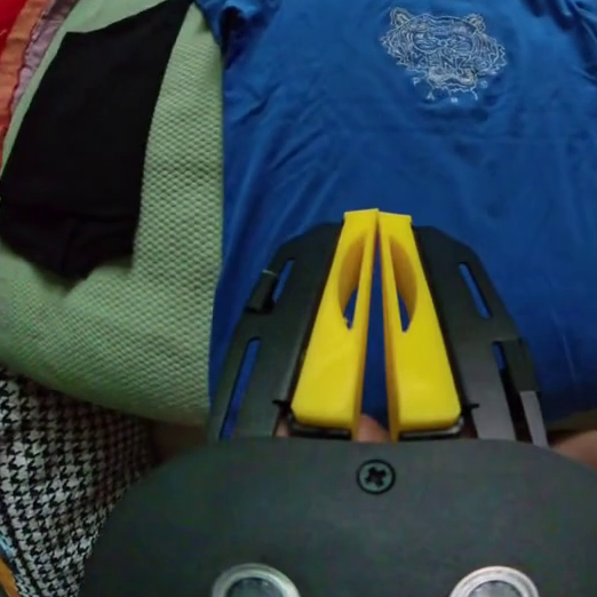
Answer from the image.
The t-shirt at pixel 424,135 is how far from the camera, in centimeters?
28.1
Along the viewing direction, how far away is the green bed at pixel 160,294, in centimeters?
35.5
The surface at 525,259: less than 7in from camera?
No.
